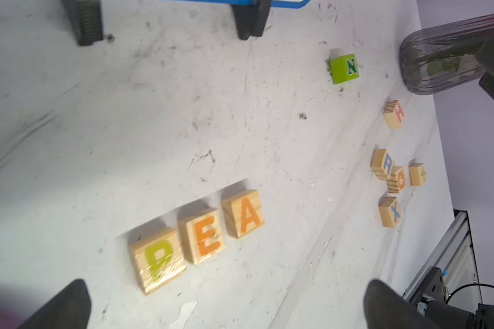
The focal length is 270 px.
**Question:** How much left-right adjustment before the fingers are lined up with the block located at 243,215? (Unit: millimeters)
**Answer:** Maybe 10 millimeters right.

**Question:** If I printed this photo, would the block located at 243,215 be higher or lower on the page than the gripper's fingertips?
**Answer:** In the photo, the block located at 243,215 appears higher than the gripper's fingertips.

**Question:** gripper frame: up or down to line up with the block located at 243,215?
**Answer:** Move the gripper down.

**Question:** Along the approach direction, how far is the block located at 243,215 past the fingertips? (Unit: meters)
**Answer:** 0.112 meters in the pointing direction.

